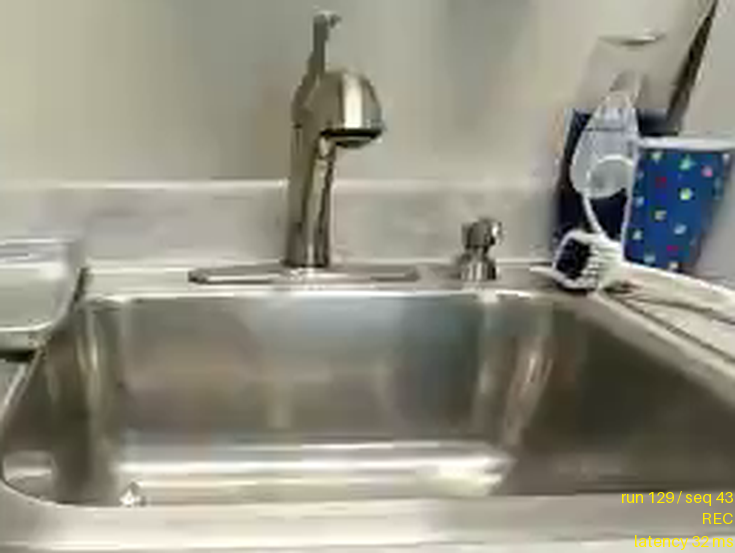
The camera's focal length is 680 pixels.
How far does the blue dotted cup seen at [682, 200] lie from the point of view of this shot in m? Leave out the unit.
0.815
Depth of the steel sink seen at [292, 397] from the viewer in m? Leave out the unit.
0.771
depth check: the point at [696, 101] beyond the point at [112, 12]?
Yes
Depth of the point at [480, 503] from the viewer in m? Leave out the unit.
0.390
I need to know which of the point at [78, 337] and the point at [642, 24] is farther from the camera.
point at [642, 24]
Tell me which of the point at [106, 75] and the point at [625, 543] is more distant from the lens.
point at [106, 75]
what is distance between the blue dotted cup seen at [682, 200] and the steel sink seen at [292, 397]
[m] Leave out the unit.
0.433
